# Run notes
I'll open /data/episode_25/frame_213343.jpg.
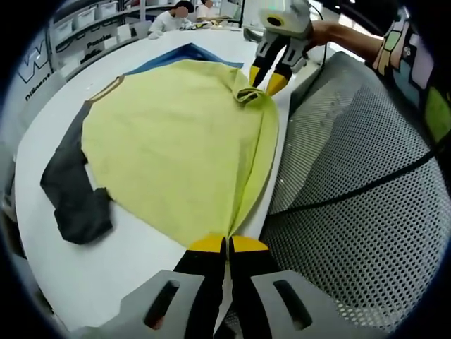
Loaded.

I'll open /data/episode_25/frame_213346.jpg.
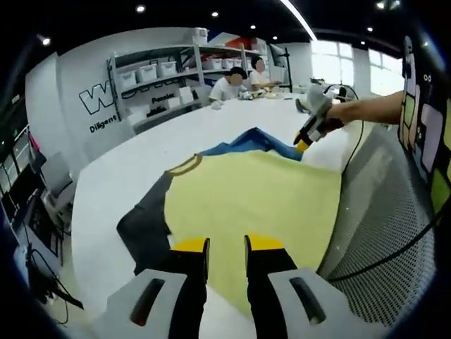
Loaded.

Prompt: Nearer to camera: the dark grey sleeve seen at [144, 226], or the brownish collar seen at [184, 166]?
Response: The dark grey sleeve.

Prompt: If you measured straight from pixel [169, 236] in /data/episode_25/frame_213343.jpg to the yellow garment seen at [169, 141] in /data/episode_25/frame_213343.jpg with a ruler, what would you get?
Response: About 4.3 inches.

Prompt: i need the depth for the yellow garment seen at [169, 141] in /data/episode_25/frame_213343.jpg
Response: About 6.8 inches.

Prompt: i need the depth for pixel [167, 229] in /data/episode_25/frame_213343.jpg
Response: About 4.8 inches.

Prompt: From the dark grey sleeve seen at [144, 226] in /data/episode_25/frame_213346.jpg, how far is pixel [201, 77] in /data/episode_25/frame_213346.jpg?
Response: About 108.7 inches.

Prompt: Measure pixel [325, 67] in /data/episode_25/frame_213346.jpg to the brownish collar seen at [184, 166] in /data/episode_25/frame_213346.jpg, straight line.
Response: About 219.4 inches.

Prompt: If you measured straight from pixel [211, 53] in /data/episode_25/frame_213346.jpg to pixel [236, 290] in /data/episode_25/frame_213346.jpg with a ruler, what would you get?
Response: About 162.4 inches.

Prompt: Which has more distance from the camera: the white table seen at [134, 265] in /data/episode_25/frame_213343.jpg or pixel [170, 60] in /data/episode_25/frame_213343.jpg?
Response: Pixel [170, 60] in /data/episode_25/frame_213343.jpg.

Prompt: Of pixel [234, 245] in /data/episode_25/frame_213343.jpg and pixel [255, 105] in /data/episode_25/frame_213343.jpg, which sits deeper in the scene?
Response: Pixel [255, 105] in /data/episode_25/frame_213343.jpg.

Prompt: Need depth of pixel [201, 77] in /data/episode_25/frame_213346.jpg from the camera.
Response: About 91.7 inches.

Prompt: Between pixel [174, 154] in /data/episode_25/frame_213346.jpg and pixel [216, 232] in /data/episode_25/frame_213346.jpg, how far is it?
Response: About 15.0 inches.

